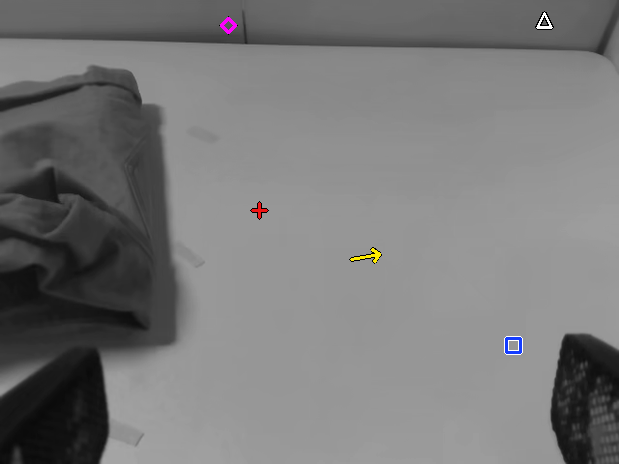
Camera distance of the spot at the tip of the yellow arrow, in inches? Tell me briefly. About 18.5 in.
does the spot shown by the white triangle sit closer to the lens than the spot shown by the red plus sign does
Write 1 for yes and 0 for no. 0
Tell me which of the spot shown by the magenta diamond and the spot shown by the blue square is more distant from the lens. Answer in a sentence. The spot shown by the magenta diamond lies farther out.
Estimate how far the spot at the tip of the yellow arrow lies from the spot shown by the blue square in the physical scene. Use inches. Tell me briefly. About 4.7 in apart.
